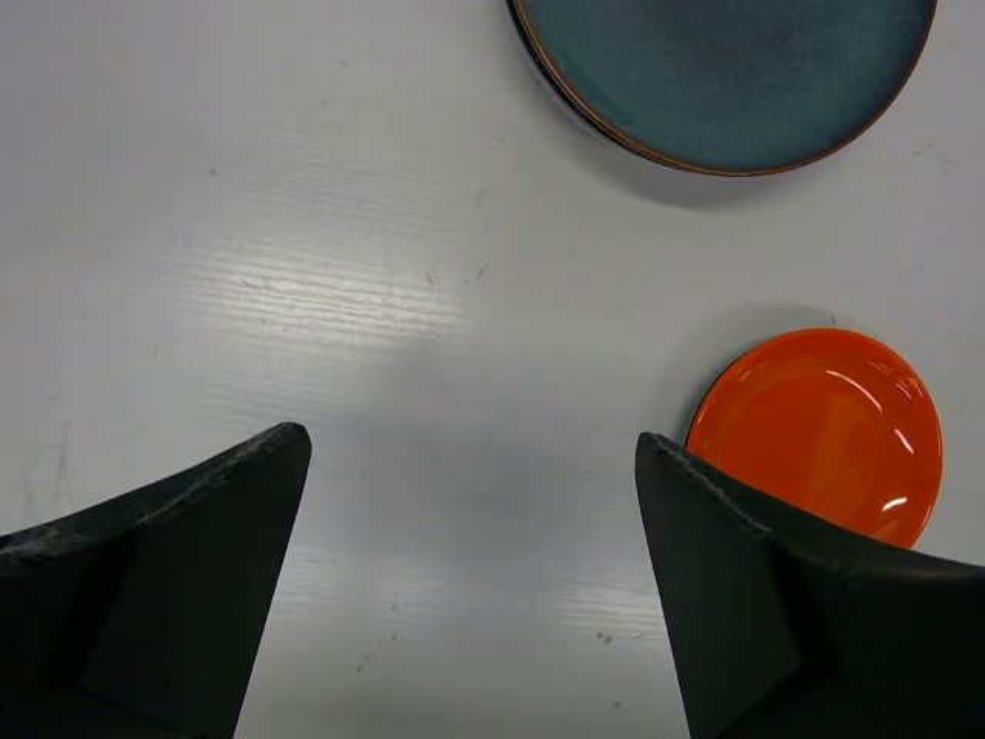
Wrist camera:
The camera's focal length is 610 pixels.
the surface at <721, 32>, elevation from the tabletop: 2.5 centimetres
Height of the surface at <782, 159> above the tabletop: 4.5 centimetres
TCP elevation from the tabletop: 16.7 centimetres
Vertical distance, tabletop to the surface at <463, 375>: 0.0 centimetres
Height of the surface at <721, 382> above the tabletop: 1.6 centimetres
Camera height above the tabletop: 31.5 centimetres
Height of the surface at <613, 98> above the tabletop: 3.8 centimetres
